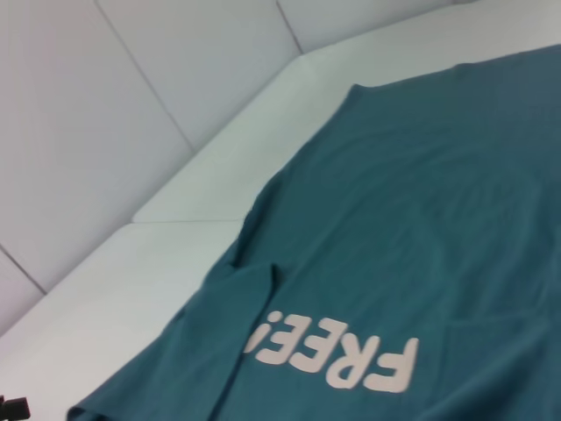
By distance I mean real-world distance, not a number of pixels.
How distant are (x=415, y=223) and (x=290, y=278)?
136 millimetres

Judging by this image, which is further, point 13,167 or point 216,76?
point 216,76

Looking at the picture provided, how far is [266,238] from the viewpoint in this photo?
2.090ft

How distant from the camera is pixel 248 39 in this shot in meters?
1.169

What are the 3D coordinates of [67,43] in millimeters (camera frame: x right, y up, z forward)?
(-367, 284, 901)

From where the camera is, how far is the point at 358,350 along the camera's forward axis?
1.353 ft

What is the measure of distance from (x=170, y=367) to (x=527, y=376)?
332mm

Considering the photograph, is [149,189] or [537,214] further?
[149,189]

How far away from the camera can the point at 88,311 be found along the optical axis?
0.735 meters

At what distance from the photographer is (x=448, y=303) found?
1.326 ft

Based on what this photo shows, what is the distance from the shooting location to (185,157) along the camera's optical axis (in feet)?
3.500

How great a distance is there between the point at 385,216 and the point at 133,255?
434 mm

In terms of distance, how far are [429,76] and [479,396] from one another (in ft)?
1.813

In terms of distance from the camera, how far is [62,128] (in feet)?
2.960

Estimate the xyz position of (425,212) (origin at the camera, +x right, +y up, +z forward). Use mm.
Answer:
(134, 0, 512)

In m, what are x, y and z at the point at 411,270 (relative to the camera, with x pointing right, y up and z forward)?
(0.107, -0.050, 0.455)

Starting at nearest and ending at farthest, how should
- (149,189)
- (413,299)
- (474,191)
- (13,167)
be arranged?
(413,299), (474,191), (13,167), (149,189)

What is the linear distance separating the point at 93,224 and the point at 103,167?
105mm

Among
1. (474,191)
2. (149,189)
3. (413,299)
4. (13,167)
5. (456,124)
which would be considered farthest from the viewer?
(149,189)

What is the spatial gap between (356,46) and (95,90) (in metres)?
0.518

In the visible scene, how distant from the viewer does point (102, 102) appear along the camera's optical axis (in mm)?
948

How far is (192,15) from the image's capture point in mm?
1070

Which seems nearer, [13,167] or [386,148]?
[386,148]
